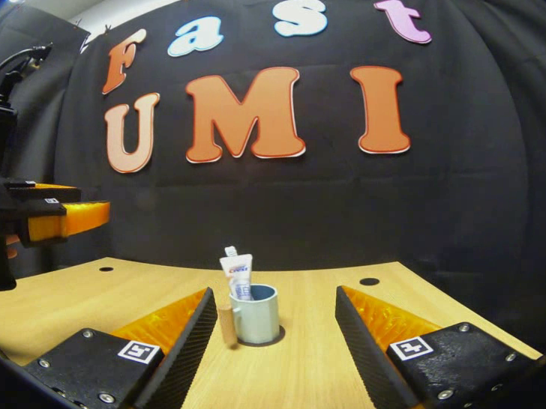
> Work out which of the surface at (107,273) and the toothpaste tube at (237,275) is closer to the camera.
The toothpaste tube at (237,275)
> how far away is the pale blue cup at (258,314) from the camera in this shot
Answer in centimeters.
Approximately 34.4 centimeters
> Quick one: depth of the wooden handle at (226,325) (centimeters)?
Approximately 32.9 centimeters
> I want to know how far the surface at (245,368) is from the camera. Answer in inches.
Approximately 10.5 inches
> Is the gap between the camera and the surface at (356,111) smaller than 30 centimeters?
No
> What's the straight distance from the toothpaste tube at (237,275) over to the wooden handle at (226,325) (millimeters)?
Approximately 97 millimeters
